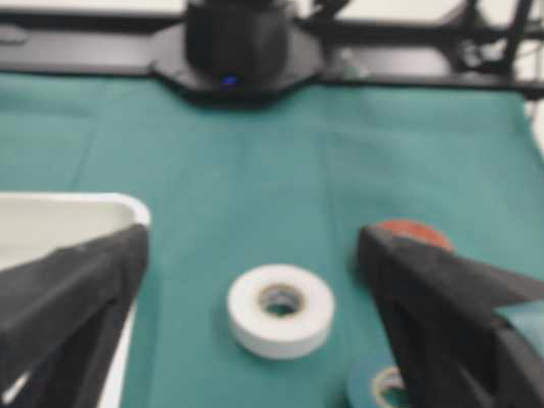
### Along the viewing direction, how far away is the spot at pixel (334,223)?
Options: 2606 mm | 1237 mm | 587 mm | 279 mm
587 mm

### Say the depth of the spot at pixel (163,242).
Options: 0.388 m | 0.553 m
0.553 m

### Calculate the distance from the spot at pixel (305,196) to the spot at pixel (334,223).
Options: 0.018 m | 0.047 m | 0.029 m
0.047 m

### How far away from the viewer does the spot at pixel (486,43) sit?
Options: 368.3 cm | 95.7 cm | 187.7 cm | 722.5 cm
95.7 cm

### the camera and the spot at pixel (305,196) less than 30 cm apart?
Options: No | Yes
No

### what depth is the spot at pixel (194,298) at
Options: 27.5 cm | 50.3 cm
50.3 cm

